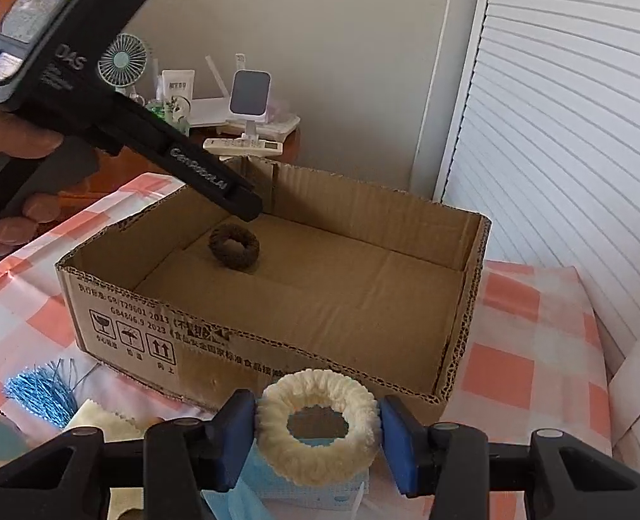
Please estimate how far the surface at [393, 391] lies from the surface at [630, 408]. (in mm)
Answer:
252 millimetres
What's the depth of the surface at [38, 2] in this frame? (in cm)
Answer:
15 centimetres
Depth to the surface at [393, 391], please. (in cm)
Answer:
21 centimetres
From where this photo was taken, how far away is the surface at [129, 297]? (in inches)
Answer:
10 inches
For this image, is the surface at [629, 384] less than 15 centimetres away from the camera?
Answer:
nope
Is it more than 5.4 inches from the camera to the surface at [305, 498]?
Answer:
yep
